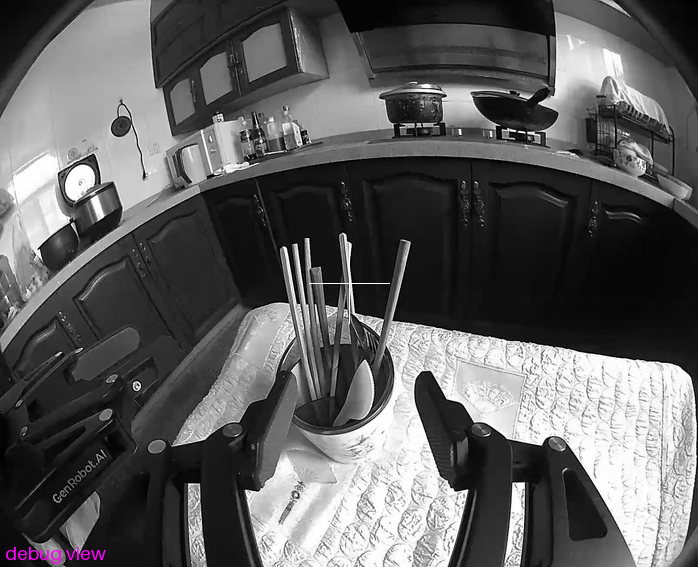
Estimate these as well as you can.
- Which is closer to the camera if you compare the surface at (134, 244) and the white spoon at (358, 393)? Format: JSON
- {"estimate": "white spoon at (358, 393)"}
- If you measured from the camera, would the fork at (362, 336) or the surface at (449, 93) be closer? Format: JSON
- {"estimate": "fork at (362, 336)"}
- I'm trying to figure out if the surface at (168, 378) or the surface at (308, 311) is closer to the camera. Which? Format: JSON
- {"estimate": "surface at (308, 311)"}
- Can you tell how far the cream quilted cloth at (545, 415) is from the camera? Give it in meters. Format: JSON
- {"estimate_m": 0.267}
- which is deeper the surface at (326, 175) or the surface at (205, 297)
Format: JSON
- {"estimate": "surface at (205, 297)"}
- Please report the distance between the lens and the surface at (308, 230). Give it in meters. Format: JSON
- {"estimate_m": 1.012}
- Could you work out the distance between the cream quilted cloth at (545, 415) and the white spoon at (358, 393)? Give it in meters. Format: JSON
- {"estimate_m": 0.258}
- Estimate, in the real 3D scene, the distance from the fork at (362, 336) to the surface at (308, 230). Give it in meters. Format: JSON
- {"estimate_m": 0.830}
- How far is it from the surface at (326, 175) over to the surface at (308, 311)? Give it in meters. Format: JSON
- {"estimate_m": 0.721}
